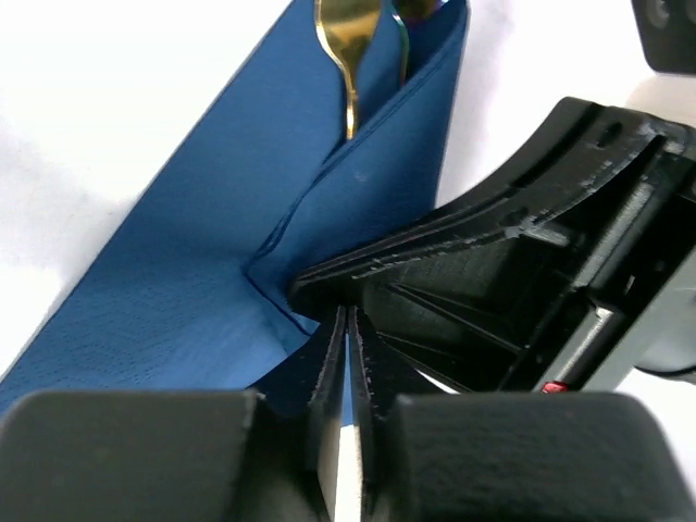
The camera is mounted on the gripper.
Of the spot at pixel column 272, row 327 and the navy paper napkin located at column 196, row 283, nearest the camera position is the navy paper napkin located at column 196, row 283.
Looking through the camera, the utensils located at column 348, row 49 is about 0.128 m away.
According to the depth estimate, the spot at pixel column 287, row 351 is 0.178 m from the camera.
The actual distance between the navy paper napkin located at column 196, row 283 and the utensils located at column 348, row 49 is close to 0.087 m.
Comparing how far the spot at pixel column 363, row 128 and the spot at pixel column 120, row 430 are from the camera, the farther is the spot at pixel column 363, row 128.
